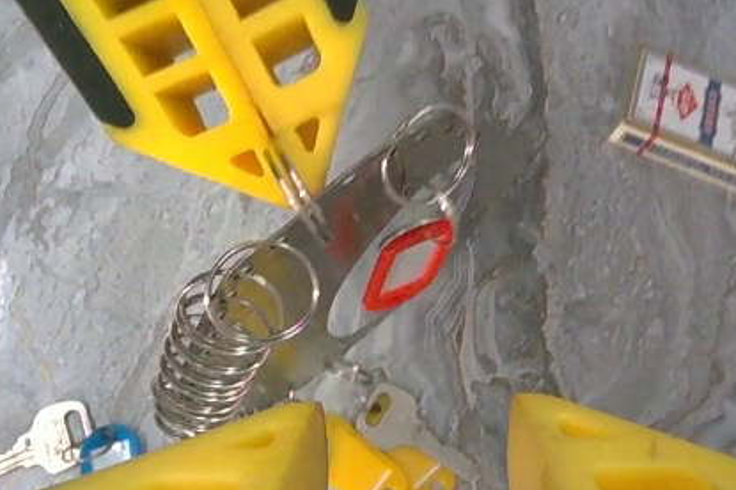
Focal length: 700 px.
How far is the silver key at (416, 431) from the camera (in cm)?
29.1
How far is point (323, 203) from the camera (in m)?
0.142
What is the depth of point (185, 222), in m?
0.313
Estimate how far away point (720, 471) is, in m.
0.069
